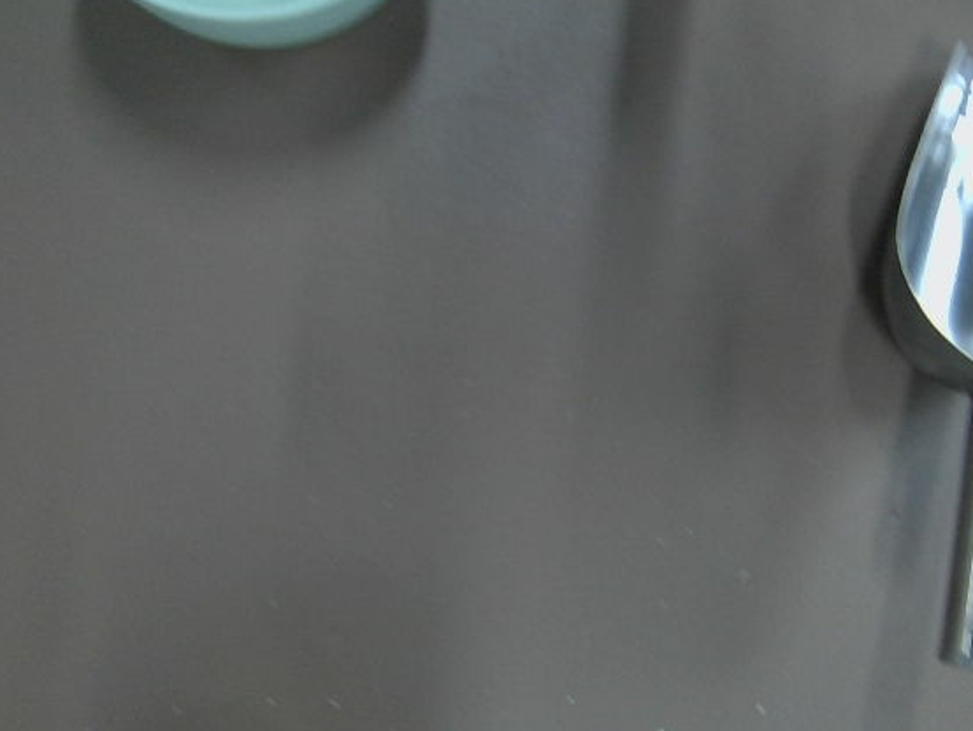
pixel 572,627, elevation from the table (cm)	0.0
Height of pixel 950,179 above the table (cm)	2.4
